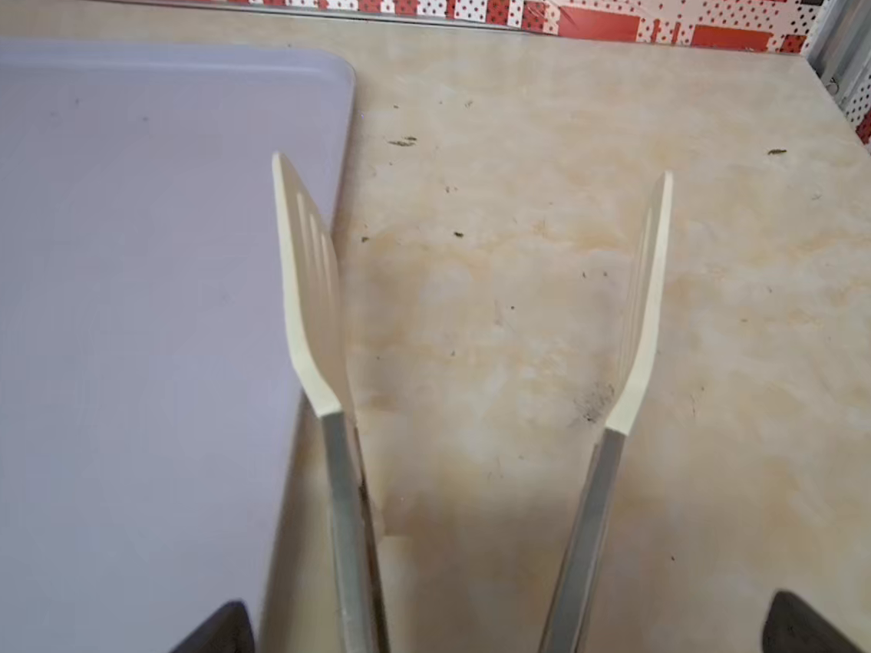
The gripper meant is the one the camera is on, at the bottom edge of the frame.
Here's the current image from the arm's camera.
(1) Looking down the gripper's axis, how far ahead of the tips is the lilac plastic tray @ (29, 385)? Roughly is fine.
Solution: About 0.11 meters, forward only.
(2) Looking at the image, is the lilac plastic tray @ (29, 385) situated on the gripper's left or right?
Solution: Left for the lilac plastic tray @ (29, 385).
